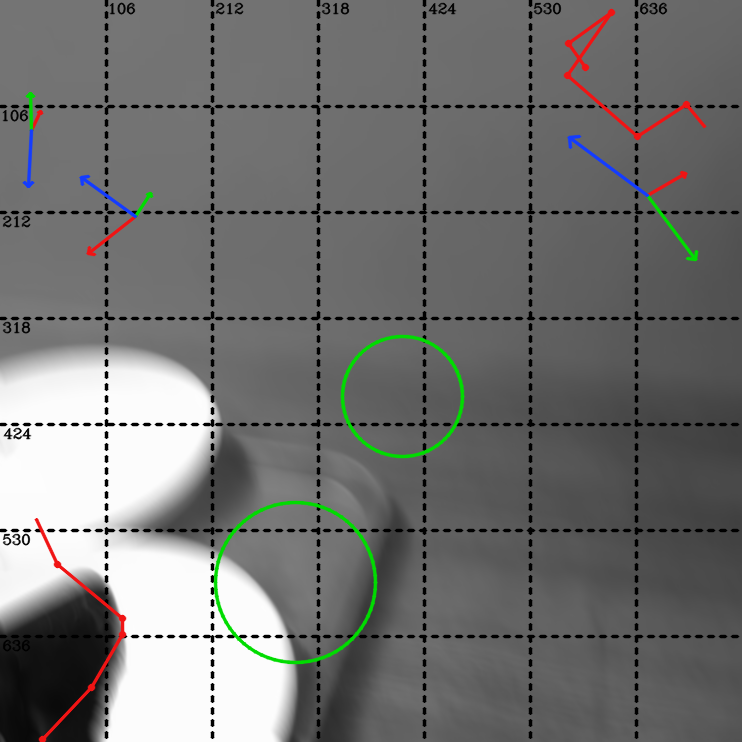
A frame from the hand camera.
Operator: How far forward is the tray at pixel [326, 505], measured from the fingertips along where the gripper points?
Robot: 262 mm.
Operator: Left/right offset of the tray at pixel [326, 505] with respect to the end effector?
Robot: 70 mm left.
